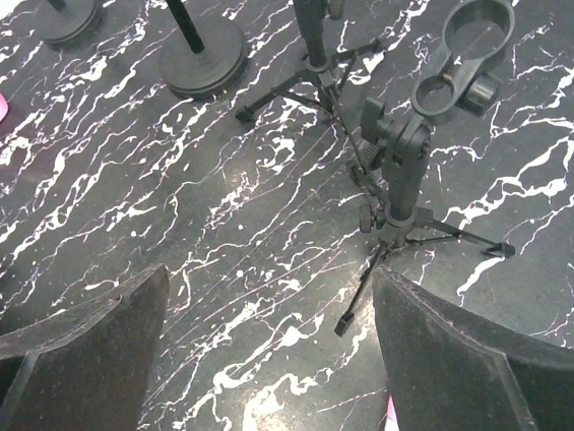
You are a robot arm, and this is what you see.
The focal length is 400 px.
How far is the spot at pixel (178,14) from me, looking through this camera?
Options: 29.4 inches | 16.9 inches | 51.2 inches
16.9 inches
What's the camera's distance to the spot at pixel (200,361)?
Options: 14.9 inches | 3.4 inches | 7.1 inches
14.9 inches
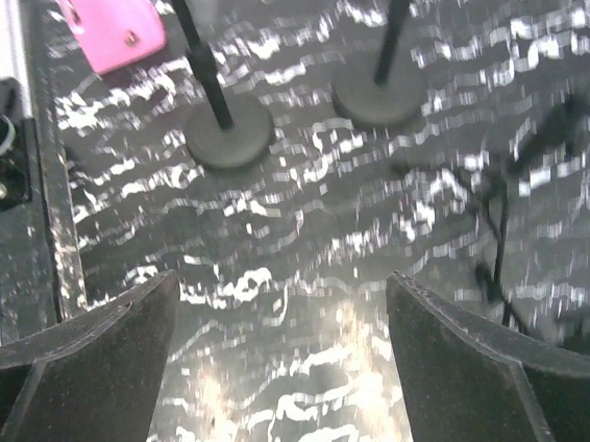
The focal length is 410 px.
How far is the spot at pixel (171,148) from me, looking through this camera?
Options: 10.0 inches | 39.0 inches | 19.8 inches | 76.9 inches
19.8 inches
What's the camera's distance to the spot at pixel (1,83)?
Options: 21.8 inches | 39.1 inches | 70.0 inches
21.8 inches
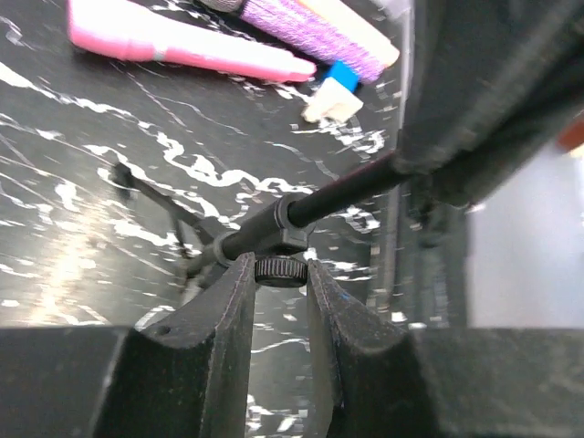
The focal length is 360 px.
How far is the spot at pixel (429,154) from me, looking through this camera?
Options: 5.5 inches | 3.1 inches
3.1 inches
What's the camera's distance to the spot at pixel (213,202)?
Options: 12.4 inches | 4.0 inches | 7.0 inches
12.4 inches
